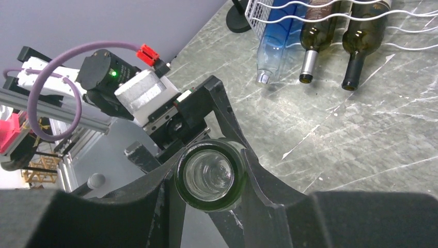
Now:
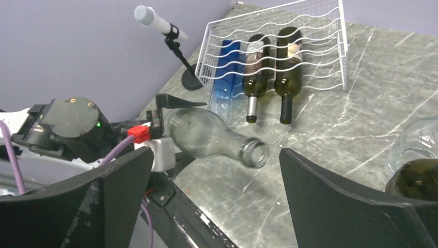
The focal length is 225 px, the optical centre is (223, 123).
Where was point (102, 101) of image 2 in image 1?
[139, 38]
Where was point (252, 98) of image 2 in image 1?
[311, 52]
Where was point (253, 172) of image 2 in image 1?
[297, 140]
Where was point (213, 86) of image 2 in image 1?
[264, 31]
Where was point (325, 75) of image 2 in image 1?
[417, 29]
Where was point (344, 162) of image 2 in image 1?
[416, 148]
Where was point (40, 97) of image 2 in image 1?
[76, 30]
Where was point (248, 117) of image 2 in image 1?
[302, 76]
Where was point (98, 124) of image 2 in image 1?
moved
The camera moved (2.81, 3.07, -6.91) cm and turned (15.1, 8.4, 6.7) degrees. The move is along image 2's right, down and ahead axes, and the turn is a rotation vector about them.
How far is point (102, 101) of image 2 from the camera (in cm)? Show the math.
In image 1: (139, 38)
Lens distortion: small
Corrected for the turn = (139, 38) rotated by (-15.1, -8.4, -6.7) degrees = (99, 110)
Shift in y = 110 - 101 = 9 px, too small to triangulate
Depth by eye ≈ 76.7 cm
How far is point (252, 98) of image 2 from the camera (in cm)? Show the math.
In image 1: (311, 52)
Lens distortion: small
Corrected for the turn = (311, 52) rotated by (-15.1, -8.4, -6.7) degrees = (267, 108)
Shift in x = 267 - 252 = 15 px
Pixels from centre = 267 - 223 = 44 px
Depth = (focal length × move right - pixels from centre × move ahead) / shift = (225 × 2.81 - 44 × (-6.91)) / 15 = (632.25 - (-304.04)) / 15 = 936.29 / 15 = 62.4 cm
